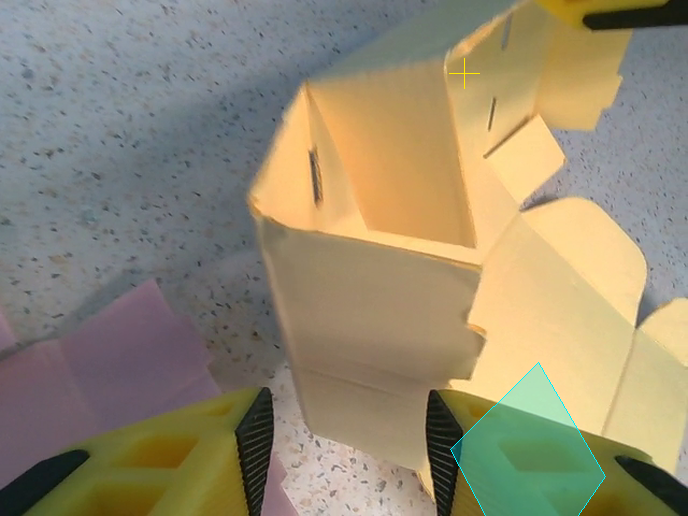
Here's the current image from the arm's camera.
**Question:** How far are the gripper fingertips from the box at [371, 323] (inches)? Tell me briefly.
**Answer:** Close to 0.9 inches.

